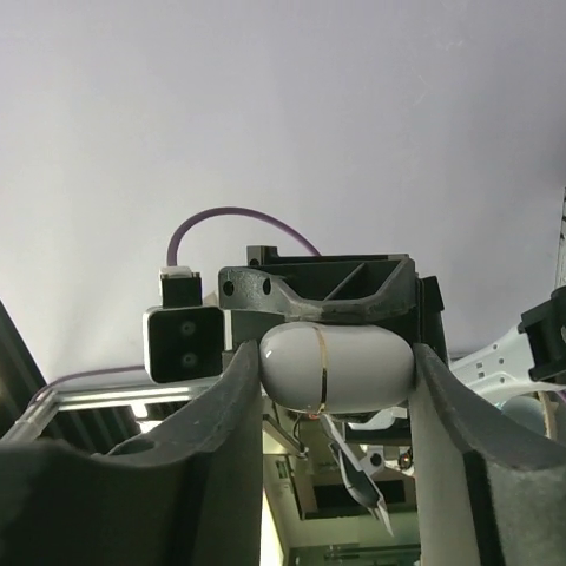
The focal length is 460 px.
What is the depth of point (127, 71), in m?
0.61
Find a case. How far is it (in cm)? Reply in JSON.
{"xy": [331, 369], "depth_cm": 13.0}
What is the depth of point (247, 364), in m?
0.12
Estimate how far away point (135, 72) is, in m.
0.61
